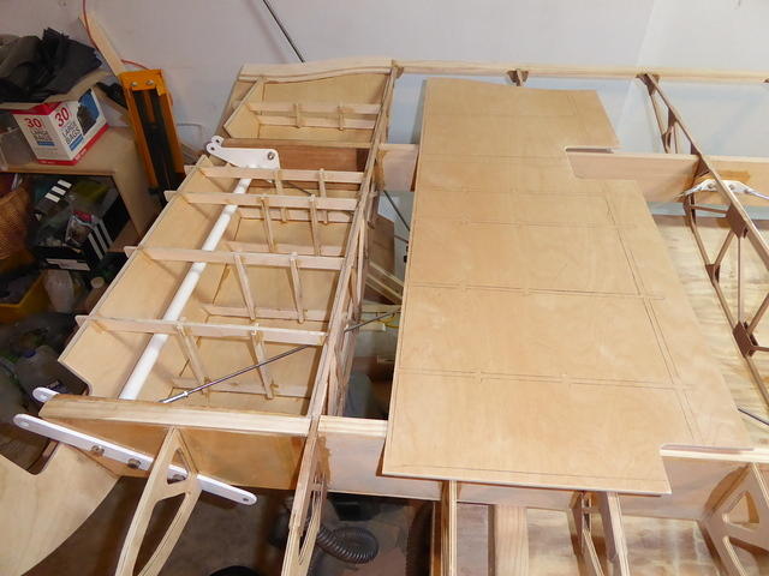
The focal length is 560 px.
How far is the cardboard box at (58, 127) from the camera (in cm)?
189.0
